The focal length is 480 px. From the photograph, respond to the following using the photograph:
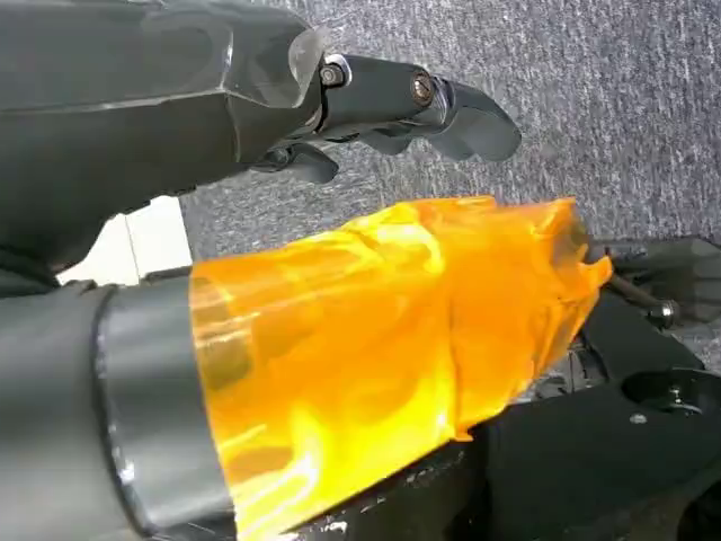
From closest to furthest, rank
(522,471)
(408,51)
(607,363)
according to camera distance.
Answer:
(522,471) < (607,363) < (408,51)

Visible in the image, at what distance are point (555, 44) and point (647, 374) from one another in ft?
1.49

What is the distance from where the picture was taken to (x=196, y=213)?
1.06 meters

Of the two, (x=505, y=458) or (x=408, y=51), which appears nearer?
(x=505, y=458)

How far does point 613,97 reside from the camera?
0.51 meters

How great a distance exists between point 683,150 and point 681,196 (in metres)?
0.05

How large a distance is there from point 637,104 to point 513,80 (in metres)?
0.15

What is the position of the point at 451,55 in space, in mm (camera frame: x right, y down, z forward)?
(121, -284, 631)

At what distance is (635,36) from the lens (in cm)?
49.0

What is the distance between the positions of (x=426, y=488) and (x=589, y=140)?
0.53 meters

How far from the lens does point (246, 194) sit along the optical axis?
0.94 meters

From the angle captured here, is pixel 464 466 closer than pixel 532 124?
Yes

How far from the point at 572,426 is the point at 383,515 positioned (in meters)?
0.11

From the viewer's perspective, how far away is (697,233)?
0.48 m

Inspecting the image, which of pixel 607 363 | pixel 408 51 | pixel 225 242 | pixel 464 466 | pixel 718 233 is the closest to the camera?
pixel 464 466

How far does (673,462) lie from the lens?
0.16m

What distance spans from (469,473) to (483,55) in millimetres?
593

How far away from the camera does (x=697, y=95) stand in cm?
46.3

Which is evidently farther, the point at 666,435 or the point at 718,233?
the point at 718,233

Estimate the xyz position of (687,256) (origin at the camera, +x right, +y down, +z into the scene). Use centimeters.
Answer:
(34.6, -1.5, 48.3)

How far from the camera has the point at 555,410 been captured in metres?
0.20

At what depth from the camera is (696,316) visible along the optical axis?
48.5 cm

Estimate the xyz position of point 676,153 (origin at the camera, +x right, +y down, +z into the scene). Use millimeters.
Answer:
(334, -123, 484)
